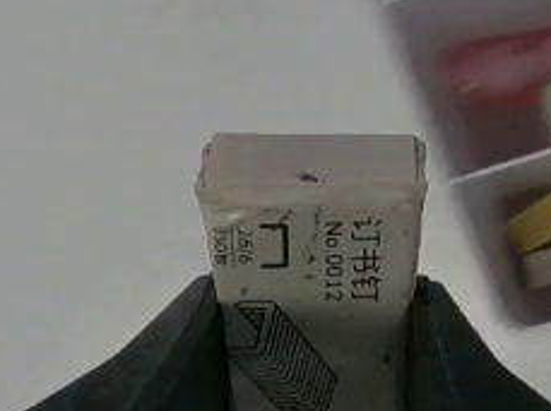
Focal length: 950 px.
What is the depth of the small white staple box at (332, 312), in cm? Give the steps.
Physical size ≈ 2.6 cm
Opposite edges: (222, 312), (407, 312)
Apparent size = 407 - 222 = 185 px
Depth = focal length · physical size / apparent size = 950 · 2.6 / 185 = 13.4 cm
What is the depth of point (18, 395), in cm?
42.2
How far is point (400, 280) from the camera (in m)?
0.128
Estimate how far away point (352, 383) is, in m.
0.099
